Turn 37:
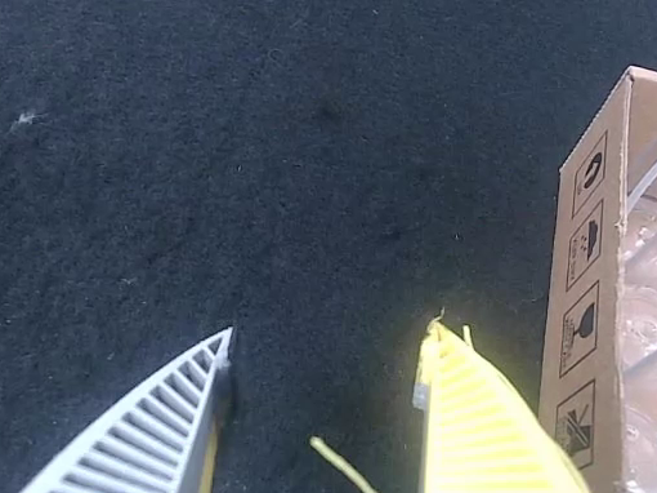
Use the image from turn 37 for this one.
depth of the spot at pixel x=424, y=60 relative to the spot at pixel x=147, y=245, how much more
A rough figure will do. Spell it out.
eight centimetres

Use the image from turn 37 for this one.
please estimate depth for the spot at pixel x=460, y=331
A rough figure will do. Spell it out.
twenty centimetres

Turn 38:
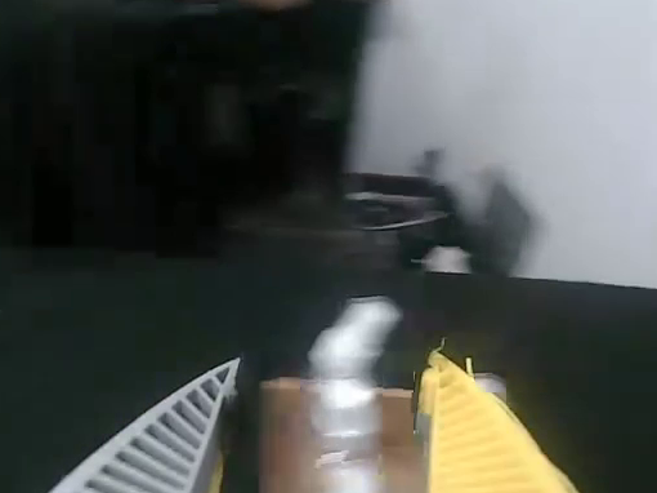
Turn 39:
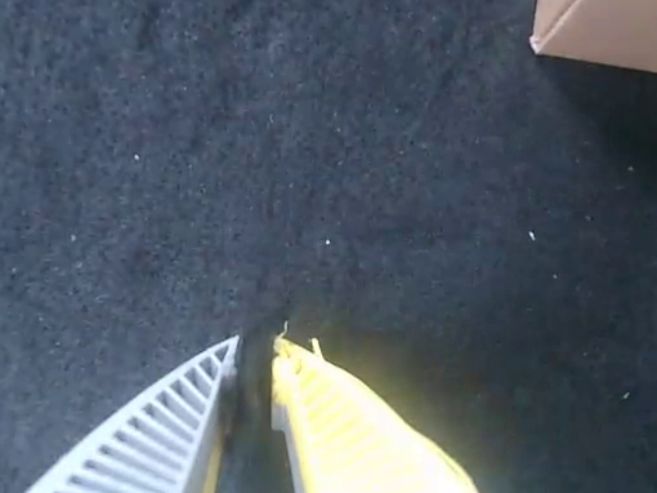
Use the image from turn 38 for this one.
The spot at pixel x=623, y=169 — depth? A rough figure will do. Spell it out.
one hundred three centimetres

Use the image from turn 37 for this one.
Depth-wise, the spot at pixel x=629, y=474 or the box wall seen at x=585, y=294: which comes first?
the spot at pixel x=629, y=474

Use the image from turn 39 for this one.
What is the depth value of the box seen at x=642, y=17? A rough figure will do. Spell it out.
thirteen centimetres

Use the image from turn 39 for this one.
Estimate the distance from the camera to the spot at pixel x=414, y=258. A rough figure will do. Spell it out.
fifteen centimetres

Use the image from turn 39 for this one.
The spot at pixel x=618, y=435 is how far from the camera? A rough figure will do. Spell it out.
fourteen centimetres

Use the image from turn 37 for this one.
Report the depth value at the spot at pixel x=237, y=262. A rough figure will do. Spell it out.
twenty centimetres

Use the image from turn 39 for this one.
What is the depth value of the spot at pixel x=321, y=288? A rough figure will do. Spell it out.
fifteen centimetres

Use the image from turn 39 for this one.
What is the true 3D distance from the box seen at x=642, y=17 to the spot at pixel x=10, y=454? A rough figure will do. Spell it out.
seventeen centimetres

